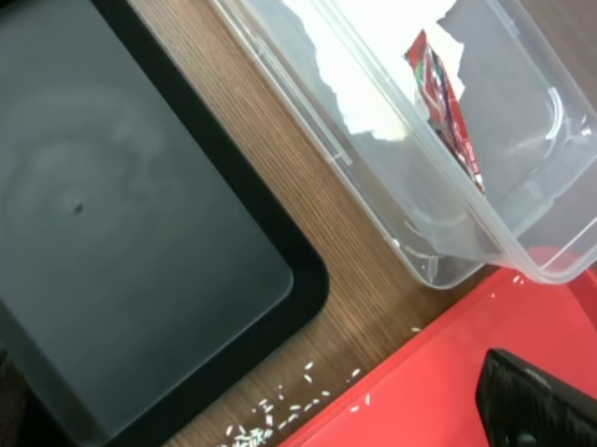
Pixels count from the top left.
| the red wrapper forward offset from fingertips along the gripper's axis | 209 millimeters |
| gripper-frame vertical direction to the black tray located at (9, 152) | down |
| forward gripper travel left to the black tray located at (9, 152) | 200 millimeters |
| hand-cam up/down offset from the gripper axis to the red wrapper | up by 7 millimeters |
